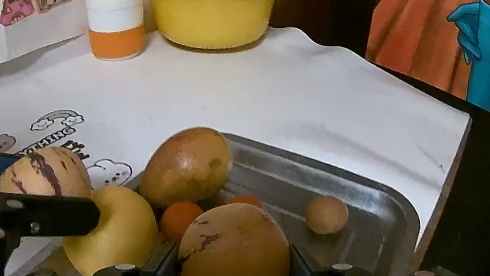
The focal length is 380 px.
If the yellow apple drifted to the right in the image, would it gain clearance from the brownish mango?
no
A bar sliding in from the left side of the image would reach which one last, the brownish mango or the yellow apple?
the brownish mango
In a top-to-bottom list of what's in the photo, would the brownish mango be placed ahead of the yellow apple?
yes
